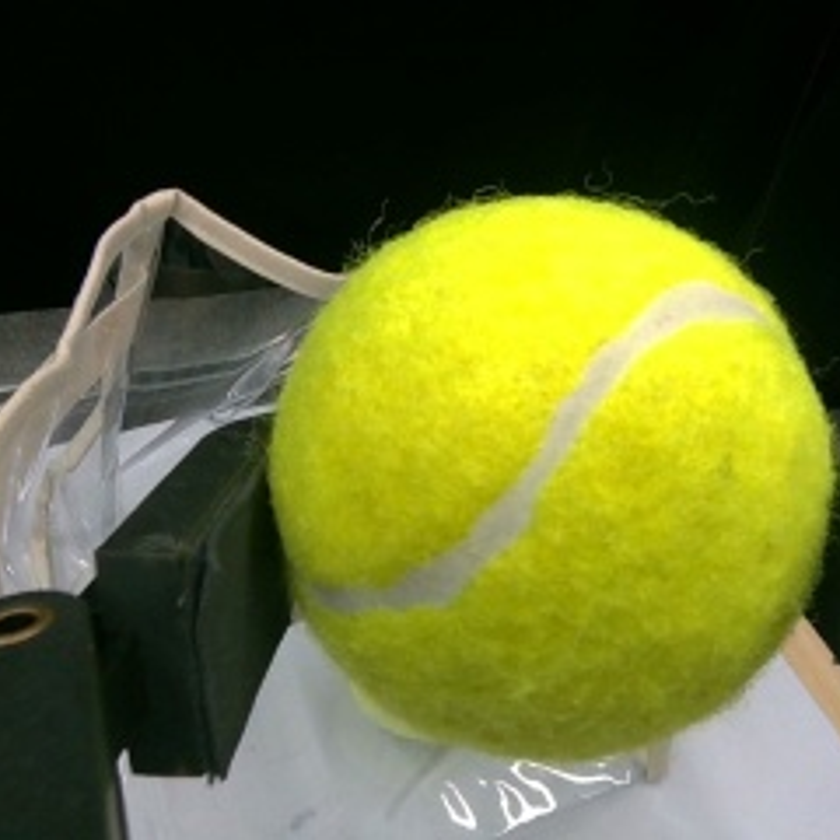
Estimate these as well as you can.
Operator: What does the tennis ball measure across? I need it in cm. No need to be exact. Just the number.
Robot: 6
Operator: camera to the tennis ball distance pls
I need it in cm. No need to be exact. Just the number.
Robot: 7
